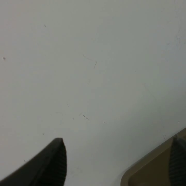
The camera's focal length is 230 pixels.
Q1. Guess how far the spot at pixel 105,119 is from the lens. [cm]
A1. 37 cm

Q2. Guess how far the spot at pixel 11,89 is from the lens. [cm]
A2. 29 cm

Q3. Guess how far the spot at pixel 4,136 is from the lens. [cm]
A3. 31 cm

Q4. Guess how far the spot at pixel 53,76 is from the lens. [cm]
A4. 31 cm

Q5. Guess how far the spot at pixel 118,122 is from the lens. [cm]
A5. 39 cm

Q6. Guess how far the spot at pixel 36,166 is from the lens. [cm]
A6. 9 cm

